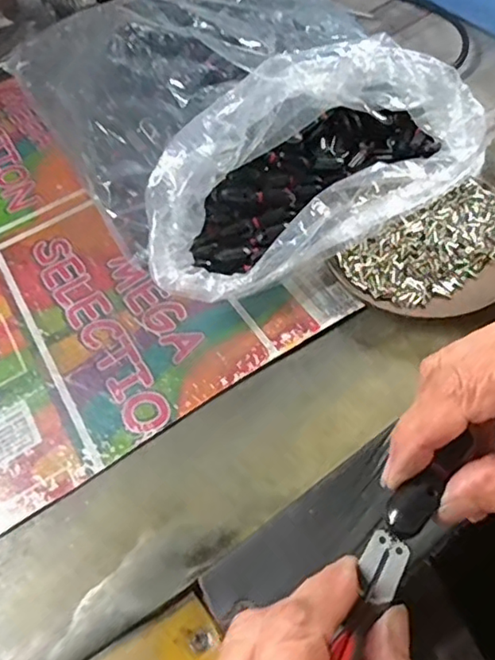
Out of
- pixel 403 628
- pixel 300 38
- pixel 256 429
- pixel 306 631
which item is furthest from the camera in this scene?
pixel 300 38

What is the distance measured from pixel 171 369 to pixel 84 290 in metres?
0.084

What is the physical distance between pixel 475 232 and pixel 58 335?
24.9 cm

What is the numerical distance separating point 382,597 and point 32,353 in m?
0.236

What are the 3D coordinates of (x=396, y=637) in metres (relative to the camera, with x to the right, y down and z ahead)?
(0.046, 0.093, 0.187)

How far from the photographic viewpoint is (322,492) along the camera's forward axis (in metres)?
0.272

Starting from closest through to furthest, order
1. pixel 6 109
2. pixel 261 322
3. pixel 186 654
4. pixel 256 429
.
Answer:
pixel 186 654, pixel 256 429, pixel 261 322, pixel 6 109

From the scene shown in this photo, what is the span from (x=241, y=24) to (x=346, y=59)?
117 millimetres

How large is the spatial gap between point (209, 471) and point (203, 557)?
3.9 centimetres

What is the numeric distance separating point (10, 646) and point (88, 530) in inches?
1.98

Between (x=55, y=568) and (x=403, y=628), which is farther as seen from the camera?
(x=55, y=568)

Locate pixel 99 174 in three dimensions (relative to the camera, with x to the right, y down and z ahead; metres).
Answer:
(-0.089, -0.094, 0.355)

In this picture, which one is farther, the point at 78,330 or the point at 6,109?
the point at 6,109

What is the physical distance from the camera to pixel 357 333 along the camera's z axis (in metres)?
0.325

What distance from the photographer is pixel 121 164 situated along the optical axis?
364mm

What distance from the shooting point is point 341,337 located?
0.325 metres

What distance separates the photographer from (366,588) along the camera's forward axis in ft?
0.648

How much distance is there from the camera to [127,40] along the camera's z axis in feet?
1.252

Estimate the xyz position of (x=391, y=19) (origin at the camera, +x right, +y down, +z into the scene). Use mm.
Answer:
(128, -277, 494)

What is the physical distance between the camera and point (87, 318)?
1.164 feet

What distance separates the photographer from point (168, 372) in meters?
0.327

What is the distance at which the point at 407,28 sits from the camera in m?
0.485

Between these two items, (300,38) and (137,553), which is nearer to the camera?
(137,553)
